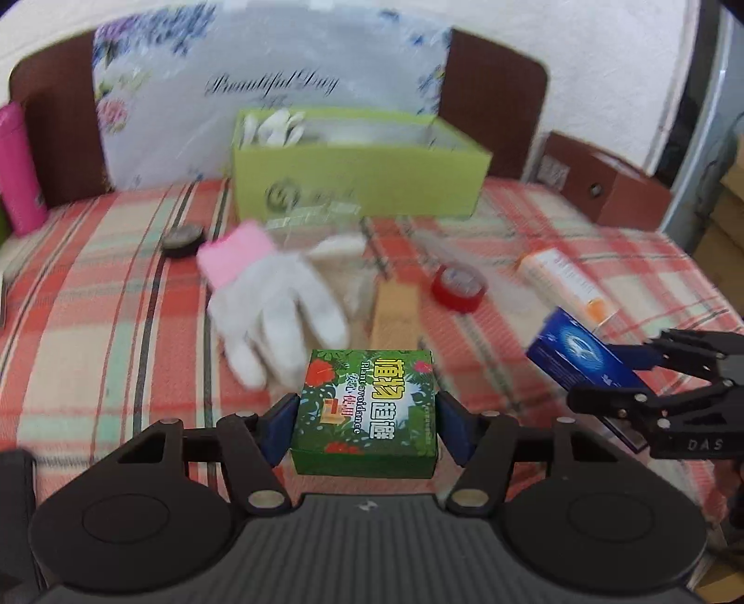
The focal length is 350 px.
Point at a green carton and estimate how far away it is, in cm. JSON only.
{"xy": [365, 416], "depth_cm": 12.7}
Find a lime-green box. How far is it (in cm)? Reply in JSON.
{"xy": [414, 164], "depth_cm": 33.4}
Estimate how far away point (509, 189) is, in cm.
50.9
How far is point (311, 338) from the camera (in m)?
0.24
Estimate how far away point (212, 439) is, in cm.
8.8
